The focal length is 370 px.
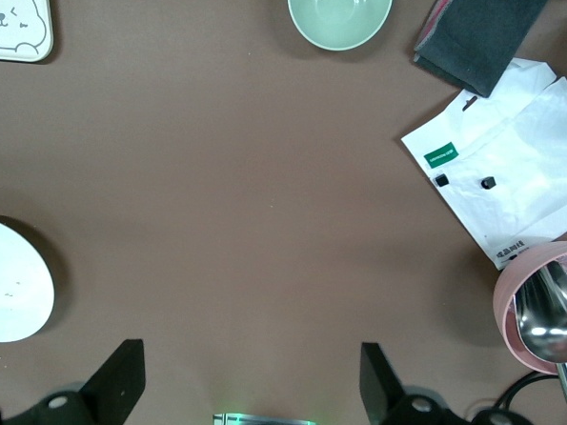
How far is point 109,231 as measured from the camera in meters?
0.574

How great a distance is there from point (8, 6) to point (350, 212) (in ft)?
1.766

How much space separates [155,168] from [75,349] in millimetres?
373

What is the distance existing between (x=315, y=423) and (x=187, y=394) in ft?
0.802

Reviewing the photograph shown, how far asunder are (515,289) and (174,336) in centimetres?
52.5

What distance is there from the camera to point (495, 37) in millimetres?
463

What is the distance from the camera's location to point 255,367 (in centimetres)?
64.4

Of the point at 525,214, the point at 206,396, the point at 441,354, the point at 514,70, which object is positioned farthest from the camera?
the point at 206,396

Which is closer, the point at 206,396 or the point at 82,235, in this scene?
the point at 82,235

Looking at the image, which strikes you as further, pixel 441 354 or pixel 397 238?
pixel 441 354

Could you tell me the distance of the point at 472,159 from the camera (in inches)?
20.31

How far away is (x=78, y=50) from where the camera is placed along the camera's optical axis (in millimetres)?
495

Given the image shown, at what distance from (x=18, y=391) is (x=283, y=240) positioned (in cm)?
58.6

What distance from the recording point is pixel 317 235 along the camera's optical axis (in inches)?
22.29

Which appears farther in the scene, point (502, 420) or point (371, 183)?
point (371, 183)

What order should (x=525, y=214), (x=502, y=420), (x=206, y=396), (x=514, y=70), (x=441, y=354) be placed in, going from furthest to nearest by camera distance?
(x=206, y=396)
(x=441, y=354)
(x=525, y=214)
(x=514, y=70)
(x=502, y=420)

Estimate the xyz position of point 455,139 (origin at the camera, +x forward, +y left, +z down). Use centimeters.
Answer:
(50.7, -23.7, -10.0)

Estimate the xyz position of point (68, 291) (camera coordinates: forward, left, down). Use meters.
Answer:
(0.609, 0.361, 0.132)

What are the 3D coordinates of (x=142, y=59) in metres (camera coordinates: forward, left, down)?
(0.497, 0.191, -0.207)

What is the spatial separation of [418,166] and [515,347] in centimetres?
29.1

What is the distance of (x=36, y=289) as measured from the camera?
23.11 inches

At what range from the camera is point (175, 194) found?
553mm

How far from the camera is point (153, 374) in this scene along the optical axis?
654 mm
